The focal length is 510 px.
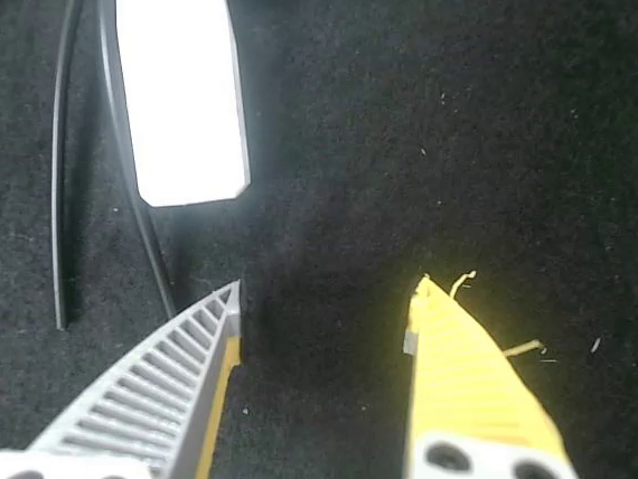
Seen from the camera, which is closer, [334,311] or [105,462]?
[105,462]

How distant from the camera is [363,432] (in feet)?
0.452

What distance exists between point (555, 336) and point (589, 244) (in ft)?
0.083

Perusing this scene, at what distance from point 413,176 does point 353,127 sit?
2.0cm

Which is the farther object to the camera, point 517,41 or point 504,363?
point 517,41

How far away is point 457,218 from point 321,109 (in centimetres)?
4.4

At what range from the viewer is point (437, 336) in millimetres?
108

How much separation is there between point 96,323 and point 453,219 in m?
0.096

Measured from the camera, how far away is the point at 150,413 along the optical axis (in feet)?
0.277

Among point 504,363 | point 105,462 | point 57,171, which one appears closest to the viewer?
point 105,462

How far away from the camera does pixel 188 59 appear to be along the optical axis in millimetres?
96

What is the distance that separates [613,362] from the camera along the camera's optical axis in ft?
0.455

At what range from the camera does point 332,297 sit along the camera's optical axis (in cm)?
13.3

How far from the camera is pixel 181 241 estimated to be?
0.130m

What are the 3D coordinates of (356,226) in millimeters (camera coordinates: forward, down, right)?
(131, -3, 10)

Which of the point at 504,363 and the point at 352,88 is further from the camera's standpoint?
the point at 352,88

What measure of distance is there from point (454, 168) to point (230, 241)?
0.060 meters

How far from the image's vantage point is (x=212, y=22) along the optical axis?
0.315ft

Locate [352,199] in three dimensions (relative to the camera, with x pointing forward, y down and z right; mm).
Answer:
(130, -10, 8)

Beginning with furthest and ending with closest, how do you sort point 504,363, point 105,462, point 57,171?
point 57,171, point 504,363, point 105,462

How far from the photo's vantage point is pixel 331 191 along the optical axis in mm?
130

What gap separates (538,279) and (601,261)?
1.7 cm

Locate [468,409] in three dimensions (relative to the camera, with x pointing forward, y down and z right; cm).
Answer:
(8.8, 2.8, 2.5)
